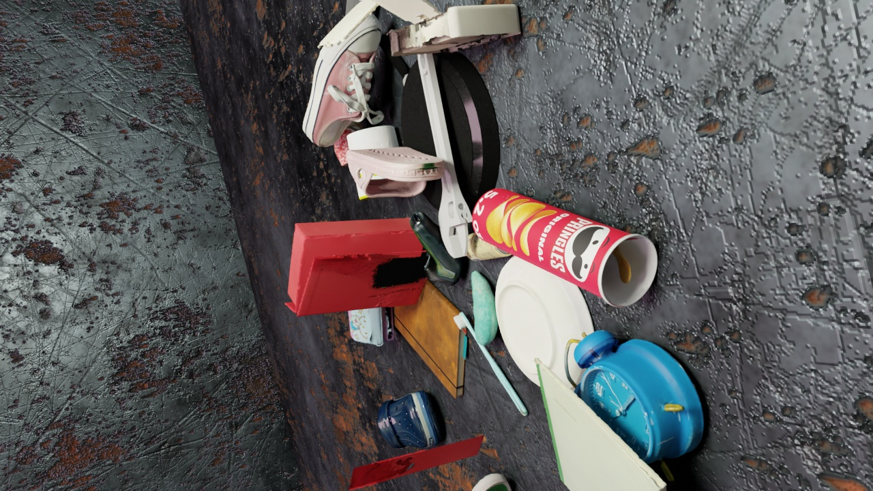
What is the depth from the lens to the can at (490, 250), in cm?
80.5
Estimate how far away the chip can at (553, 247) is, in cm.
65.8
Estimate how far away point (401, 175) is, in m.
0.820
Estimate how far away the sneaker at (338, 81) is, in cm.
96.9
